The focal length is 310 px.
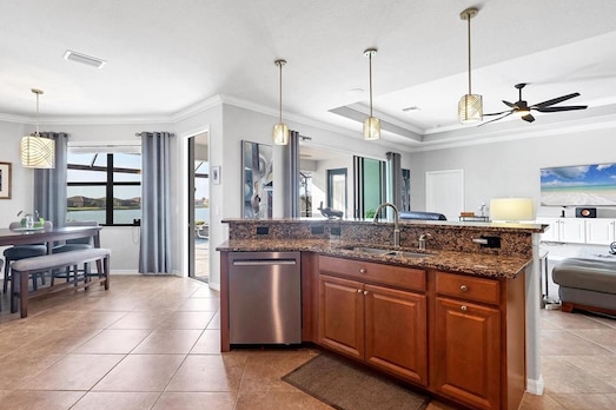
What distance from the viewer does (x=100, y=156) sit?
17.9 ft

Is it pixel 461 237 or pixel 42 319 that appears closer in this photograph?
pixel 461 237

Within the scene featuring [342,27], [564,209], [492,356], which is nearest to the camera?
[492,356]

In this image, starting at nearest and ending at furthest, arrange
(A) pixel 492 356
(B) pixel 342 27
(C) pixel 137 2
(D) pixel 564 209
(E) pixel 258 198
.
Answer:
(A) pixel 492 356 < (C) pixel 137 2 < (B) pixel 342 27 < (E) pixel 258 198 < (D) pixel 564 209

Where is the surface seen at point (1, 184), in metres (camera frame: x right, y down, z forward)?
(-4.85, -0.32, 4.55)

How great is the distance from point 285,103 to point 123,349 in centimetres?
363

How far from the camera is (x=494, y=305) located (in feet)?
5.70

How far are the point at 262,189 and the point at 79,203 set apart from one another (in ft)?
11.6

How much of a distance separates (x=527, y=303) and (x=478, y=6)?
84.3 inches

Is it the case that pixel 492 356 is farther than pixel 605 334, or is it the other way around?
pixel 605 334

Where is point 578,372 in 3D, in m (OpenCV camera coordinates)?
(1.90, 1.19, 2.40)

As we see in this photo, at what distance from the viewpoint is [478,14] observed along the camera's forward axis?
2555mm

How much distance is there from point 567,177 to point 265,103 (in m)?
6.30

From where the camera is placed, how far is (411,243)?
8.64 ft

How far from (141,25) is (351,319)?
9.43 feet

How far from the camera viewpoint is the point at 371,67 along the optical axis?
3.49 meters

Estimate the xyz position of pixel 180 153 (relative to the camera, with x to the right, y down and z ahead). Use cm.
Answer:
(-212, -85, 500)

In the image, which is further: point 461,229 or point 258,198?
point 258,198

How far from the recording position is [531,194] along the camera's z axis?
7.17m

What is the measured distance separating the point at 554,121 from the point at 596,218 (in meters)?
2.00

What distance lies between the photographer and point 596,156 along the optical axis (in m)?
6.54

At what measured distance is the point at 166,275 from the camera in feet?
16.8

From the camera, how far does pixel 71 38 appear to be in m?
2.60
